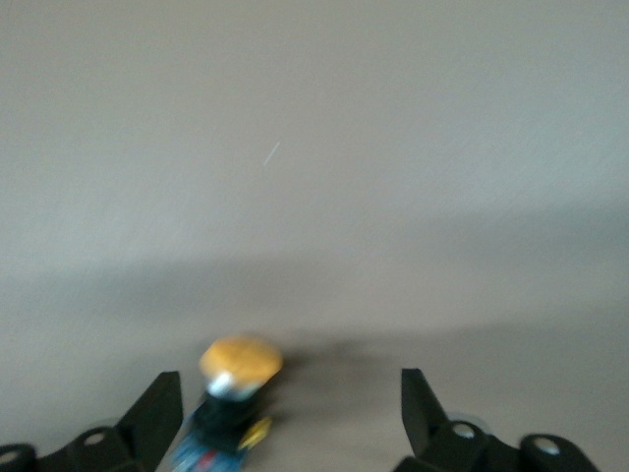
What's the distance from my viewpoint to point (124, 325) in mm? 231mm.
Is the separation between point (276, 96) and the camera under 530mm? Yes.
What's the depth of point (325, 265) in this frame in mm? 221mm.
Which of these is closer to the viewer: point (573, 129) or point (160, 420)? Point (160, 420).
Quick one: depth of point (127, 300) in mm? 230mm.
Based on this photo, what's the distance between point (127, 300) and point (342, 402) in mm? 143mm.
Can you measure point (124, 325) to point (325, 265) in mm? 129mm.
